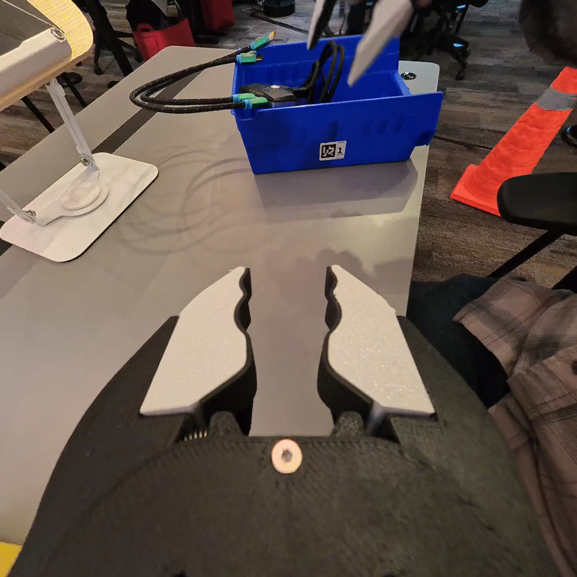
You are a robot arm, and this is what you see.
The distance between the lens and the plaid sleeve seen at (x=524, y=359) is 8.9 inches.
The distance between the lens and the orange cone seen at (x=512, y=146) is 41.3 inches.
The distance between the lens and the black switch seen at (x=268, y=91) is 13.2 inches.
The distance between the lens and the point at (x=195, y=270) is 13.0 inches.
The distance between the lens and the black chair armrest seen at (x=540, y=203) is 10.3 inches.
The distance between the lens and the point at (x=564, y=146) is 57.6 inches.
